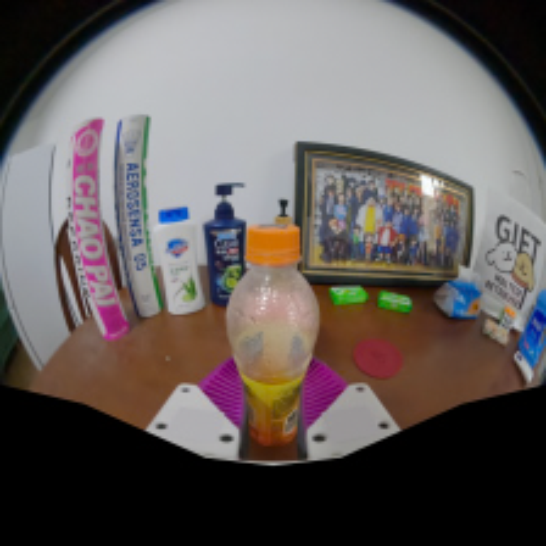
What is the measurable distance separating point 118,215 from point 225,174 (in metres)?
0.33

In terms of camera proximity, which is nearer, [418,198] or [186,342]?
[186,342]

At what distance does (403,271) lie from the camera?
521 mm

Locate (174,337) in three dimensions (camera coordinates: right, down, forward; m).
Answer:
(-0.176, 0.116, 0.333)

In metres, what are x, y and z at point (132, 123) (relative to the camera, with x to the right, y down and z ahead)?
(-0.245, -0.257, 0.229)

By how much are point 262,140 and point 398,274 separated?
52.2 cm

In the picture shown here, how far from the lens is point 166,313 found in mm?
398

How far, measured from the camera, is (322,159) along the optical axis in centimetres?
46.6

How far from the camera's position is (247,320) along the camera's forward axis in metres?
0.09

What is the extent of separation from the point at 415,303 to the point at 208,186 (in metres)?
0.63

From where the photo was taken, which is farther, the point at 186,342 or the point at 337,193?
the point at 337,193

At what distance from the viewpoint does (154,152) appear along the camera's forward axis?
0.49 meters

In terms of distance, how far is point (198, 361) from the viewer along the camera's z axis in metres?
0.29

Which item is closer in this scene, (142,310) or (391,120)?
(142,310)

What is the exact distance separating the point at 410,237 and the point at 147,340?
0.66 m

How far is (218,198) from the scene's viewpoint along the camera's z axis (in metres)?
0.56

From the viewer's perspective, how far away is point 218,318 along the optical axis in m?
0.40
